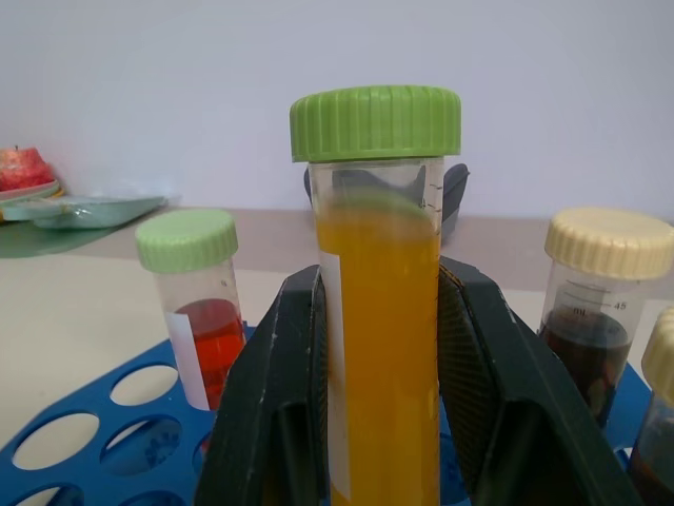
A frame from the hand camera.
Which one is deeper in the image, the yellow tube @ [381, 317] or the brown tube @ [581, 306]? -> brown tube
Please report the distance between the lens and point [256, 341]. Give it in mm. Digits only. -> 68
How long would a straight line from the yellow tube @ [381, 317] to the brown tube @ [581, 306] be in mm? Digits only. -> 104
From this vantage point, how far off is point [607, 222] in mm? Digits only. -> 143
Between point [33, 189] and point [182, 454], which is nearer the lens? -> point [182, 454]
Distance between point [326, 308] and point [256, 341] please
Give it in mm. Digits only. -> 20
